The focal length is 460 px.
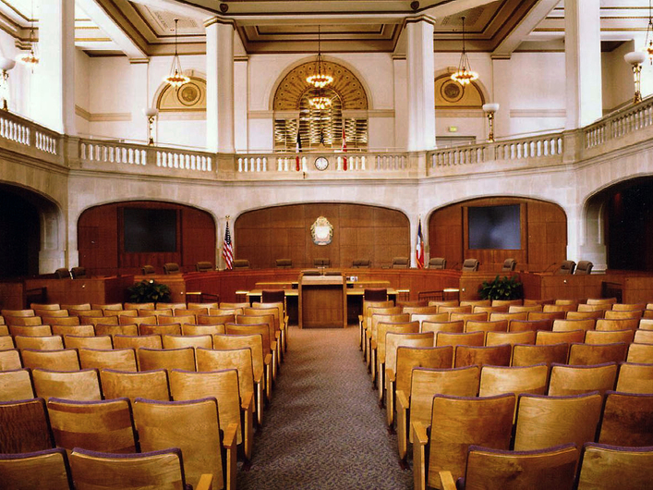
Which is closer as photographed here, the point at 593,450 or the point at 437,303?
the point at 593,450

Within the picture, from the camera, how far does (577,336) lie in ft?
13.0

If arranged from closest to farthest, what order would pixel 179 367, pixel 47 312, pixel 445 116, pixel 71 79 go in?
pixel 179 367
pixel 47 312
pixel 71 79
pixel 445 116

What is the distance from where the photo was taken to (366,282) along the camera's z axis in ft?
35.1

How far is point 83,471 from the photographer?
166 cm

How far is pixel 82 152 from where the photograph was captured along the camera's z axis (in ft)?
39.5

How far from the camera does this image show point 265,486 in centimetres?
289

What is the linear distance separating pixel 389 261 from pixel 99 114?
12717 mm

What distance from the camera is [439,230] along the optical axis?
14.4 metres

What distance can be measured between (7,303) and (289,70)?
13.2 metres

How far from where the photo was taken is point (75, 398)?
284cm

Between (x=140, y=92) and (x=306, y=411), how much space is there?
17168 millimetres

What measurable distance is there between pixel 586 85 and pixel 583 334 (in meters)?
9.92

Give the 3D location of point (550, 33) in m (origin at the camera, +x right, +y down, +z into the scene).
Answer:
(8.05, -7.57, 16.29)

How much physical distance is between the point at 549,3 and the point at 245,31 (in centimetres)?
1012

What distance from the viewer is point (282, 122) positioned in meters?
17.9

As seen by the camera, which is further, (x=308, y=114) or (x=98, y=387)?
(x=308, y=114)

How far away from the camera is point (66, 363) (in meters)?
3.45

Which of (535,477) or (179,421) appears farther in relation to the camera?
(179,421)

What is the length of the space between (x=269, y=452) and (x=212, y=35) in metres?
13.9

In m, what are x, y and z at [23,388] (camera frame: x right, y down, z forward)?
(-1.88, 0.89, 2.87)

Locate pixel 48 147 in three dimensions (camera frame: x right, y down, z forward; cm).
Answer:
(-667, -234, 1105)

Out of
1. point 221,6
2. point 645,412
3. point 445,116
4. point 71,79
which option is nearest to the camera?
point 645,412
